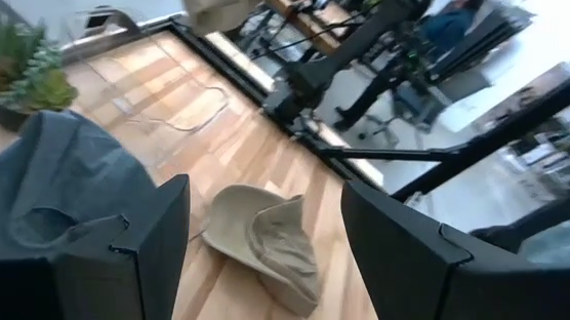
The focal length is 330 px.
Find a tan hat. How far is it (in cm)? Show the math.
Pixel: (254, 232)
Opposite edges: (219, 192), (317, 271)
Size in pixels = √((317 − 219)² + (271 − 192)²) = 126 px
Real size ≈ 22.0 cm
Depth = focal length × real size ÷ size in pixels = 330 × 22.0 ÷ 126 = 57.6 cm
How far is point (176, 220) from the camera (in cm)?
8.4
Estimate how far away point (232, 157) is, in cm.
67.0
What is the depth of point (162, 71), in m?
0.72
